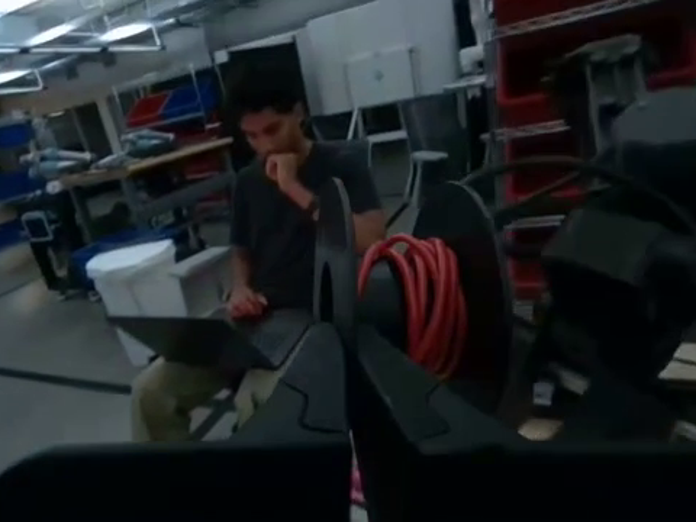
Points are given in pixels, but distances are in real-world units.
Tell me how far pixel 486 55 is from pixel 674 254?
5.264ft

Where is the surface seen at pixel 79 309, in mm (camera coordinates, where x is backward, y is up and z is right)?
(-3425, -372, -2061)

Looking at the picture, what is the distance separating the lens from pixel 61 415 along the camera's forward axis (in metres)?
2.119

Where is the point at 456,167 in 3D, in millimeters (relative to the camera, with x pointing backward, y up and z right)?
(-3067, 598, 683)

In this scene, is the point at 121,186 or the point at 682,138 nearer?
the point at 682,138

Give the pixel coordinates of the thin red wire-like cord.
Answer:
(421,296)

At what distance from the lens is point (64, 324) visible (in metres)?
3.192

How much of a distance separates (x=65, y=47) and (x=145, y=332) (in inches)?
218.30

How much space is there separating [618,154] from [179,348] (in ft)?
3.617

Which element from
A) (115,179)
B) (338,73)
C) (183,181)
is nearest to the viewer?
(115,179)

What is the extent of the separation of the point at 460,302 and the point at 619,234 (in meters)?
0.126

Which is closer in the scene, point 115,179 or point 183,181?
point 115,179

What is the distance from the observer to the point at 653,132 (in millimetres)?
252

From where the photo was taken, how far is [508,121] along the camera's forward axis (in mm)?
1651

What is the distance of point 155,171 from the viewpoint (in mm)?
3606

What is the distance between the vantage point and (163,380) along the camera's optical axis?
3.953ft

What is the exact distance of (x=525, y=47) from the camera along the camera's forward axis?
159.9 cm

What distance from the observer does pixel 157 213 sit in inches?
135.23
